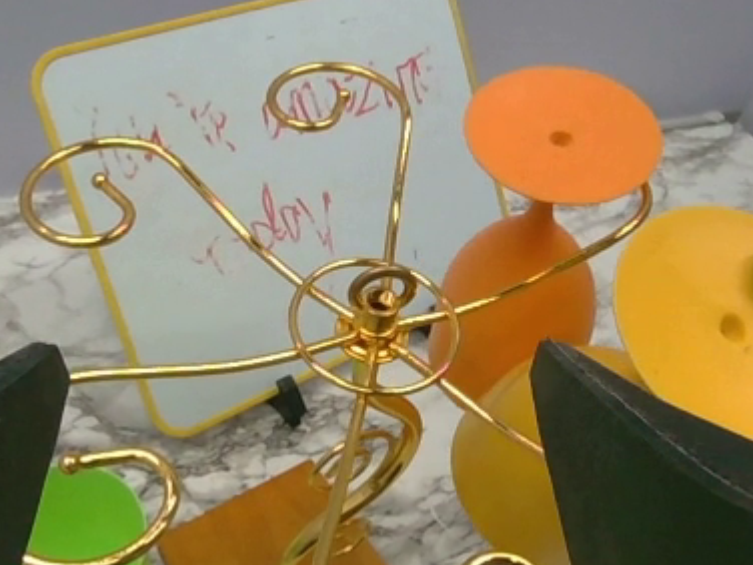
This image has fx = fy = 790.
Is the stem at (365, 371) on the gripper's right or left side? Right.
